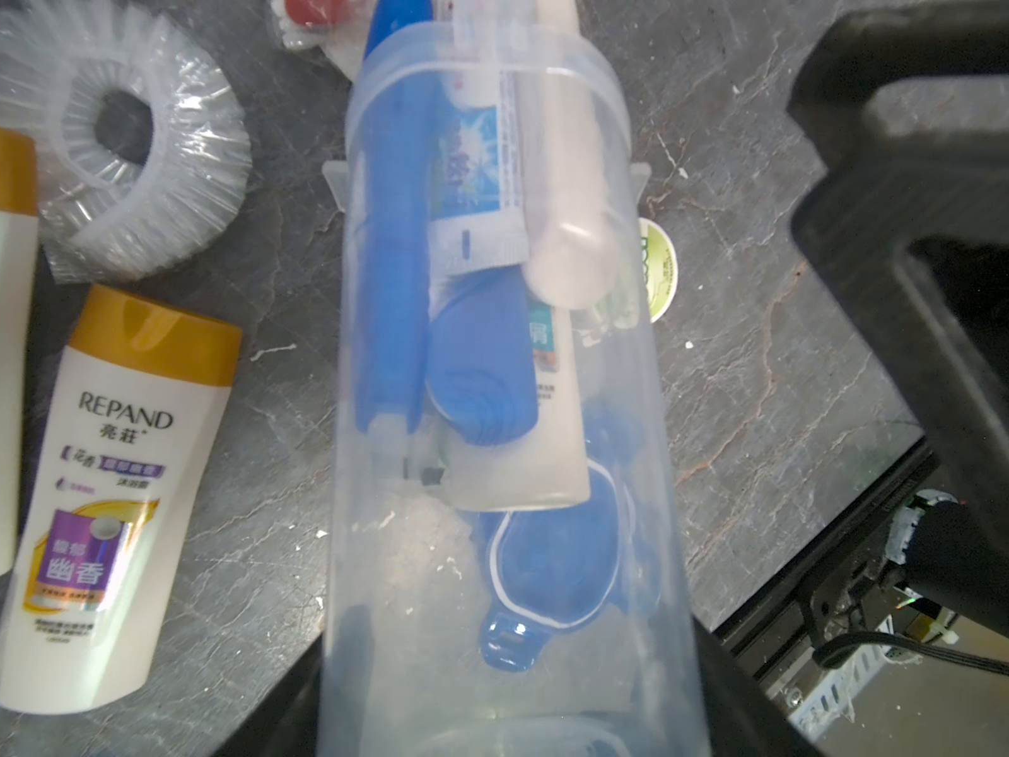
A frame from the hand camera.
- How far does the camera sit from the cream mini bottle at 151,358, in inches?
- 4.8in, roughly.
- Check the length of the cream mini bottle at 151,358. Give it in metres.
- Probably 0.118m.
